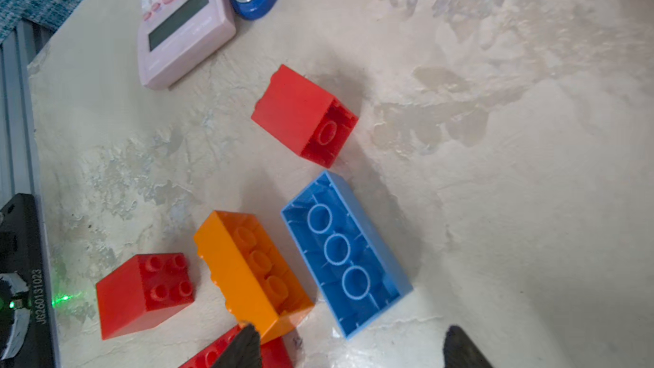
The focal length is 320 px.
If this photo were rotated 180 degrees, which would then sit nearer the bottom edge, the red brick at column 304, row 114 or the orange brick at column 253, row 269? The red brick
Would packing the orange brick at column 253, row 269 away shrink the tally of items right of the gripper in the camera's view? No
